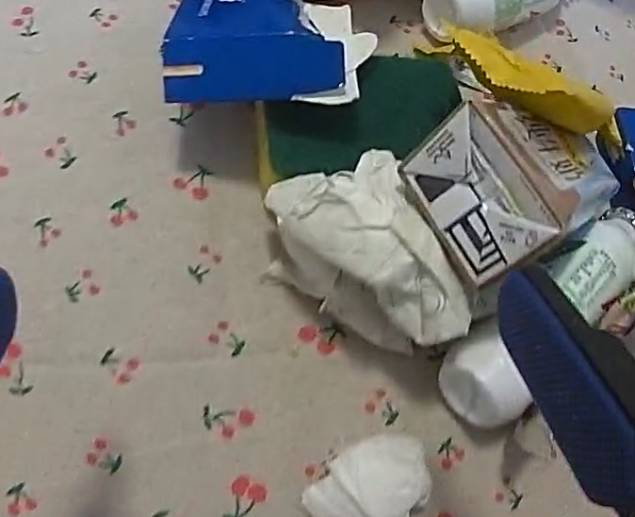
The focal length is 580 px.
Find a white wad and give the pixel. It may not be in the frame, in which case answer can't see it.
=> x=369, y=491
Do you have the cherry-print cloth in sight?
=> Yes.
